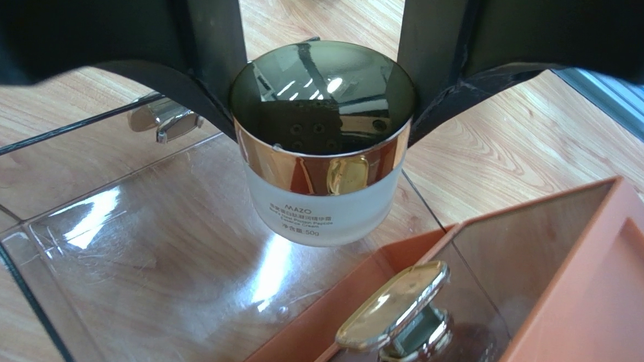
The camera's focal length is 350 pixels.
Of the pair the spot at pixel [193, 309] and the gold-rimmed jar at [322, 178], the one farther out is the spot at pixel [193, 309].
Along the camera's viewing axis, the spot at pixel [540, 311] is 3.2 inches out.
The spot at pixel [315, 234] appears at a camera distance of 4.9 inches.
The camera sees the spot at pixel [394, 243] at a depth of 8.9 inches.
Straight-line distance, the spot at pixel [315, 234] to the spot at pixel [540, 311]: 2.7 inches.
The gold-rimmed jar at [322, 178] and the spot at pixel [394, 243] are 5.4 inches apart.
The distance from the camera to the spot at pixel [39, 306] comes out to 6.2 inches.
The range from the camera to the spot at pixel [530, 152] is 13.8 inches.
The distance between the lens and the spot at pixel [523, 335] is 3.0 inches.
